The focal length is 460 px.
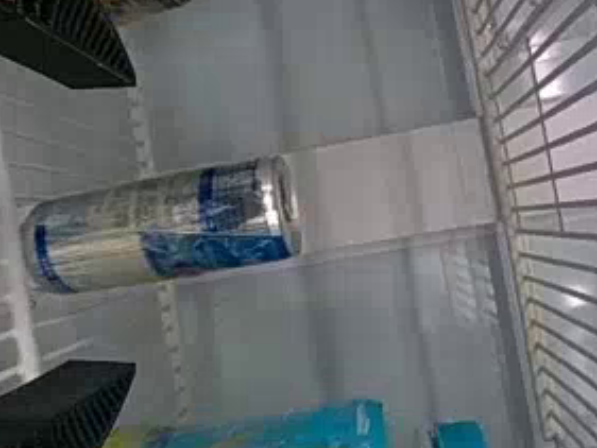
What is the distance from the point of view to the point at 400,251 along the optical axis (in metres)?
0.383

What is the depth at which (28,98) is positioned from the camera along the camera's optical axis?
0.282 m

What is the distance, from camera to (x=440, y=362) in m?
0.378

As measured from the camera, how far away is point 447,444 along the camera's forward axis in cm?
21.8

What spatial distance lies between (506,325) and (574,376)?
59 millimetres

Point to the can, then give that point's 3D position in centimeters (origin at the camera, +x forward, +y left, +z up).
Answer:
(213, 224), at (21.4, 3.9, 0.0)

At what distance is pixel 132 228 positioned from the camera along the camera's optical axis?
0.721ft

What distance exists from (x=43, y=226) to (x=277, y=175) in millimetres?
119

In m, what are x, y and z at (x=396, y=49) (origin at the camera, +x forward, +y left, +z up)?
(0.379, -0.081, 0.144)

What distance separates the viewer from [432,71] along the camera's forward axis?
1.232ft

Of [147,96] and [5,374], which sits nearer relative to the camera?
[5,374]

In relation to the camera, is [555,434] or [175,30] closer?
[555,434]

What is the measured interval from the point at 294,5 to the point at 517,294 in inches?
11.61

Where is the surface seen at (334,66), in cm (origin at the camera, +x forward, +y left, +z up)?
(38.8, -3.0, 13.3)

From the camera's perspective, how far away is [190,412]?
0.395m

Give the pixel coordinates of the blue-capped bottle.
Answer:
(273, 444)

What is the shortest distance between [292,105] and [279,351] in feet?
0.696

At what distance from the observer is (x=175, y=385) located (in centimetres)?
38.5

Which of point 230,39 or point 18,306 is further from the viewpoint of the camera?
point 230,39
